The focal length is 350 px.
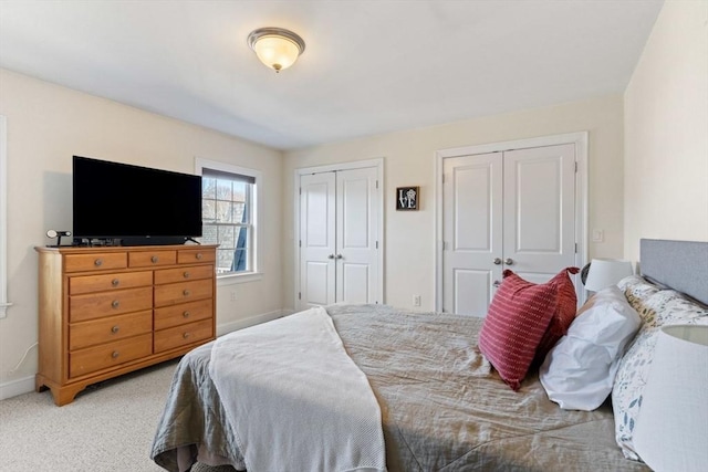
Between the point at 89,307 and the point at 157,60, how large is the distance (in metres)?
1.85

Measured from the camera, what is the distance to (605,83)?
279cm

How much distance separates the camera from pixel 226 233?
4.32m

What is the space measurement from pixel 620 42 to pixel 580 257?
176 cm

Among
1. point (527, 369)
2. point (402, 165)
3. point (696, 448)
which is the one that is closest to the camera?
point (696, 448)

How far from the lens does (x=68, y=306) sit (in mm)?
2443

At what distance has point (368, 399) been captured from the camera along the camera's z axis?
1164 millimetres

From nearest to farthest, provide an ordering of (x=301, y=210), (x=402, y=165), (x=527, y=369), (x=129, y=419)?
1. (x=527, y=369)
2. (x=129, y=419)
3. (x=402, y=165)
4. (x=301, y=210)

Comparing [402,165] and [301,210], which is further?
[301,210]

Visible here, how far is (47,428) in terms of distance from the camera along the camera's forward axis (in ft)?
7.04

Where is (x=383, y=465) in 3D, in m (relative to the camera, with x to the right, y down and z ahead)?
(0.09, 0.69, 1.04)

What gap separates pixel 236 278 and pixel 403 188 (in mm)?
2321

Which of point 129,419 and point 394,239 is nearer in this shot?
point 129,419

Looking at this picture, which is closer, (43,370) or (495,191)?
(43,370)

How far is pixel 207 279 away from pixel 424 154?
269 centimetres

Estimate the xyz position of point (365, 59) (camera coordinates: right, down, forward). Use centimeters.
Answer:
(8, -122, 238)

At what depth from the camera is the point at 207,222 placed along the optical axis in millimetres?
4055

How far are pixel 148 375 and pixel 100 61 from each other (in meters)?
2.46

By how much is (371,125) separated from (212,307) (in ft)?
8.42

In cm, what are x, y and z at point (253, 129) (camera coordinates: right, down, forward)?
(-115, -122, 399)

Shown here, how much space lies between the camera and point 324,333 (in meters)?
1.90

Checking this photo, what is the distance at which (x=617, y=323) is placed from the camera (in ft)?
3.66

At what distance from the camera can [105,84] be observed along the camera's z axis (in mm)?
2781
